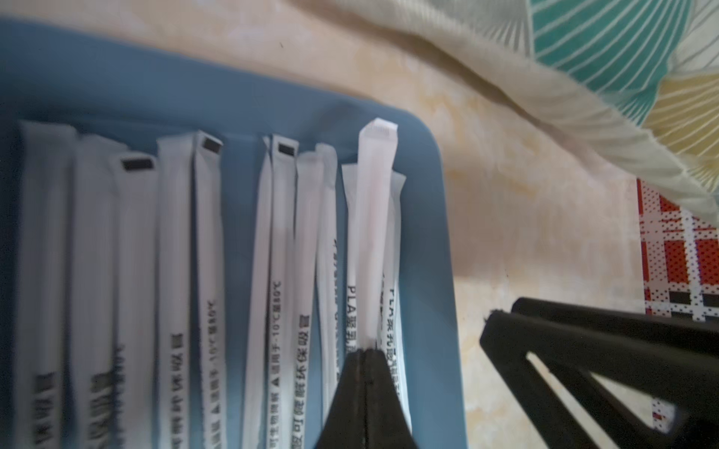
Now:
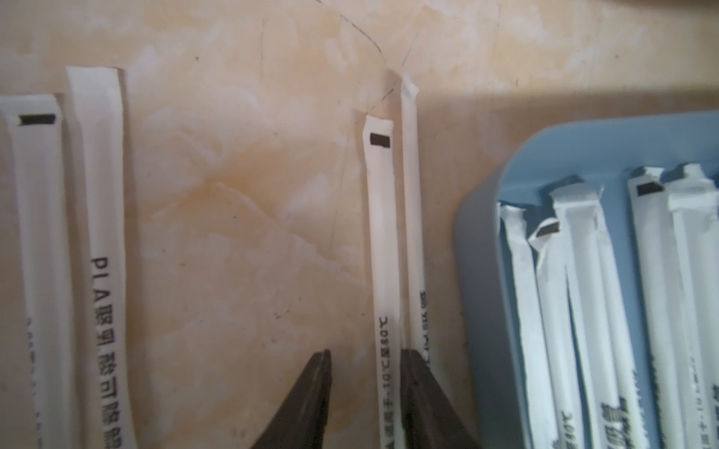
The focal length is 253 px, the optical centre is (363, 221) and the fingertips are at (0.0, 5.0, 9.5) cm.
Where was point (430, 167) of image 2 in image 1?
out of view
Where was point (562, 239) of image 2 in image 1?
[157, 179]
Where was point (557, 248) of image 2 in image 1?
[147, 185]
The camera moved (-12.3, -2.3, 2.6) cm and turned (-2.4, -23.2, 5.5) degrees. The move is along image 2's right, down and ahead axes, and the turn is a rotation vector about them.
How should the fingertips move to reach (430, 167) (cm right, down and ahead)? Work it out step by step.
Match in image 1: out of view, so can't triangulate
Depth ≈ 11.0 cm
Right of the camera = (x - centre x) * depth / focal length = (430 - 363) * 11.0 / 253 = 2.9 cm
Down from the camera = (y - centre y) * depth / focal length = (167 - 221) * 11.0 / 253 = -2.3 cm
Offset = (right, down, depth) - fingertips = (2.9, -2.3, 11.0) - (0.0, 5.0, 9.5) = (2.9, -7.3, 1.5) cm
Between the fingers? no
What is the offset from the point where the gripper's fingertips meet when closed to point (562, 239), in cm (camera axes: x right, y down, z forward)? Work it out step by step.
Match in image 1: (157, 179)
Lens distortion: small
Without the rotation = (157, 179) rotated by (2.4, 23.2, -5.5) degrees = (287, 189)
Disparity in x = 287 - 562 = -275 px
Pixels from centre = 287 - 363 = -76 px
Depth = (focal length * move right - pixels from centre * move ahead) / disparity = (253 * (-12.3) - (-76) * 2.6) / (-275) = (-3111.9 - (-197.6)) / (-275) = -2914.3 / (-275) = 10.6 cm
Right of the camera = (x - centre x) * depth / focal length = (562 - 363) * 10.6 / 253 = 8.3 cm
Down from the camera = (y - centre y) * depth / focal length = (239 - 221) * 10.6 / 253 = 0.8 cm
Offset = (right, down, depth) - fingertips = (8.3, 0.8, 10.6) - (0.0, 5.0, 9.5) = (8.3, -4.2, 1.1) cm
Between the fingers? no
